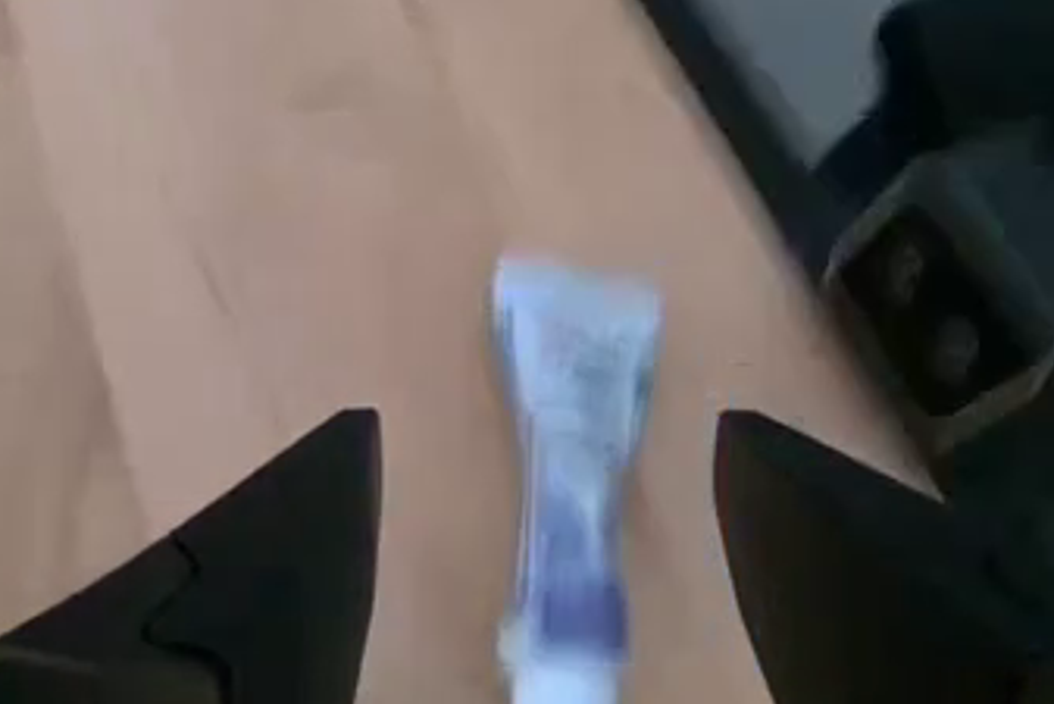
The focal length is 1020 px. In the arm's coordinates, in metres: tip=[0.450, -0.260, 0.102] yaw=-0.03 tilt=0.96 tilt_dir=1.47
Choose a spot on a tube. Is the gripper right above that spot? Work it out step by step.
Tube: pixel (570, 514)
Going straight down, the gripper lands at: (476, 676)
Gap right in the picture ≈ 0.015 m
Gap up in the picture ≈ 0.022 m
Picture right, in the arm's axes = (cos(yaw), sin(yaw)) = (cos(-0.03), sin(-0.03)) = (1.000, -0.030)
Picture up, in the arm's axes = (-sin(yaw), cos(yaw)) = (0.030, 1.000)
Move = gap right × picture right + gap up × picture up = 0.015 × (1.000, -0.030) + 0.022 × (0.030, 1.000) = (0.016, 0.022) m
New position = tip + move = (0.450, -0.260) + (0.016, 0.022) = (0.466, -0.238) m
Distance to move = √(0.016² + 0.022²) = 0.027 m
Lined up (within 0.02 m)? 0.027 ≥ 0.02, so no
